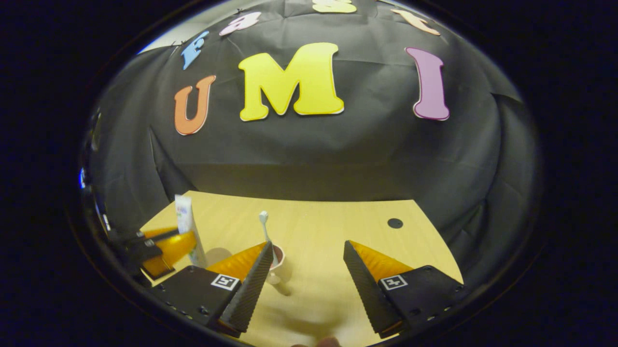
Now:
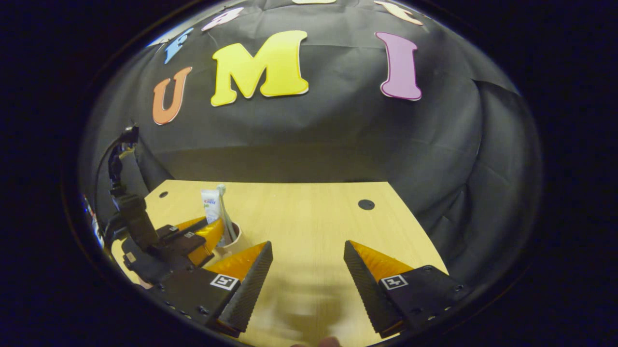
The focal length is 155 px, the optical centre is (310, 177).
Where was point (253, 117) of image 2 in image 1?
[286, 135]
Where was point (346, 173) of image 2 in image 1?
[377, 192]
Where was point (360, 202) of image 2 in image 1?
[389, 221]
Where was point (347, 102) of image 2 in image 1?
[381, 123]
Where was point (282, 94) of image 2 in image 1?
[317, 113]
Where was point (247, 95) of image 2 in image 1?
[280, 112]
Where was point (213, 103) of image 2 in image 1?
[243, 117]
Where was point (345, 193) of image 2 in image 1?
[375, 212]
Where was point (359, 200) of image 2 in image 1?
[389, 219]
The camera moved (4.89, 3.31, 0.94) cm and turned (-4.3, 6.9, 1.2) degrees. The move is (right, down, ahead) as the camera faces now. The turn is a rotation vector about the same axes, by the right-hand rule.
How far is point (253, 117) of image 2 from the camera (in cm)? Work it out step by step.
Match in image 1: (286, 135)
Lens distortion: too large to triangulate
Depth ≈ 43.2 cm
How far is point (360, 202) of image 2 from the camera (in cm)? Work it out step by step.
Match in image 1: (389, 221)
Lens distortion: too large to triangulate
Depth ≈ 44.5 cm
